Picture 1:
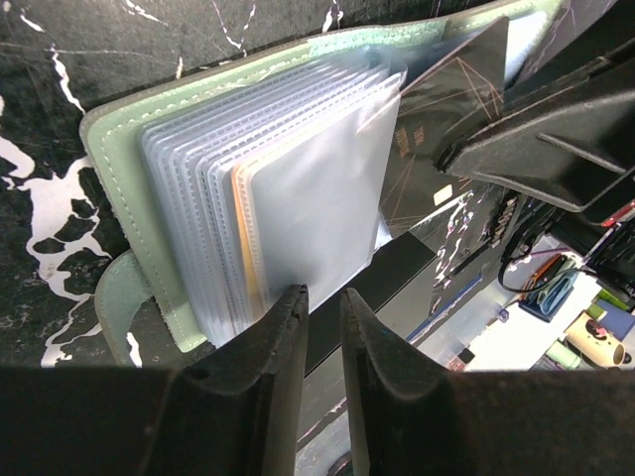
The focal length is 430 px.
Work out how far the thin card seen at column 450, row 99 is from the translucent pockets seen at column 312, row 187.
5.6 cm.
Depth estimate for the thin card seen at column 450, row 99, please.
13.4 cm.
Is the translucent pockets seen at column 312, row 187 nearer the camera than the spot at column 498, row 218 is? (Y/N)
Y.
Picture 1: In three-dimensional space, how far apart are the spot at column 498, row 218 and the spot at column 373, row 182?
26.1 cm.
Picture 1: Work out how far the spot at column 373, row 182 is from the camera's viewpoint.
14.0 cm.
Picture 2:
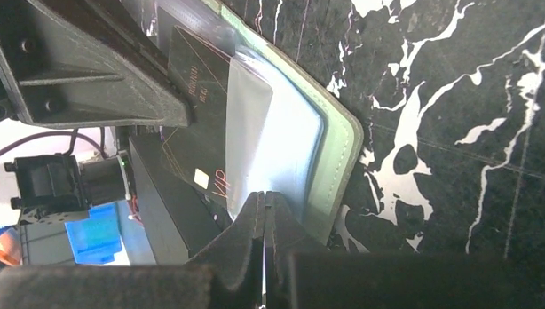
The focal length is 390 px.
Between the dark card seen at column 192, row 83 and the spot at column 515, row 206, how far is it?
13.5 cm.
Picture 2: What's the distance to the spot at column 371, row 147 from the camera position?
11.1 cm.
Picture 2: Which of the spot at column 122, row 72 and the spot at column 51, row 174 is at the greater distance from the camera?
The spot at column 51, row 174.
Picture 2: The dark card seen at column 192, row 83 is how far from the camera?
17.4 cm.
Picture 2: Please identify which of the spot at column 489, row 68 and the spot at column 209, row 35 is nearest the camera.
The spot at column 489, row 68.
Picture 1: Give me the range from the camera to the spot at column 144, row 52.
8.6 cm.
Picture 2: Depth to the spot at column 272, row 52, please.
14.3 cm.
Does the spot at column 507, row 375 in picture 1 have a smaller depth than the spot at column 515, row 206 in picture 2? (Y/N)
Y.
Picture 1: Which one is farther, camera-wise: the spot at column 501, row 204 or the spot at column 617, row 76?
The spot at column 501, row 204.
